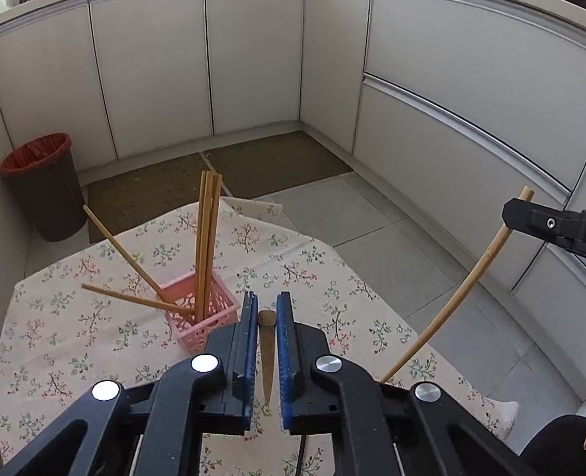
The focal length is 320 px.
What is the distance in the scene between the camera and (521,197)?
17.9cm

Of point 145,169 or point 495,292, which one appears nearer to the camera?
point 495,292

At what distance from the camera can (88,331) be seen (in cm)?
38.7

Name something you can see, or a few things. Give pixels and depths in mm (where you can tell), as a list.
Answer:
- pale chopstick (460,290)
- brown chopstick (266,351)
- red liner (35,154): 802 mm
- pink basket (199,326): 310 mm
- floral-clothed table (73,341): 370 mm

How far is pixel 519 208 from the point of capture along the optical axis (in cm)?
15.9

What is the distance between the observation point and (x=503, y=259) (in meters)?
0.699

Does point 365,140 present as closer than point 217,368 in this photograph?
No

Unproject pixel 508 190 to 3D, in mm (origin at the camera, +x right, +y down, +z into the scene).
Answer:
(521, -108, 633)

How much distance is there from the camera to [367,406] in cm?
6.4

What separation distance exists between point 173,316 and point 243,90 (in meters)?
1.084

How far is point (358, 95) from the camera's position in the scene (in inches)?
39.32

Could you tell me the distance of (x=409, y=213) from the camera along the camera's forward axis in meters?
1.032

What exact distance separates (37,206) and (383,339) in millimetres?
1001

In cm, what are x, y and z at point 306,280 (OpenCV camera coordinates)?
(2.1, 6.6, 49.4)

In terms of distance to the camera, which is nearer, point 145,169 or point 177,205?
point 177,205

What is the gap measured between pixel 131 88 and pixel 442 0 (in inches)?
40.41

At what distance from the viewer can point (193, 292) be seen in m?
0.375

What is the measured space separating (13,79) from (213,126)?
835 mm
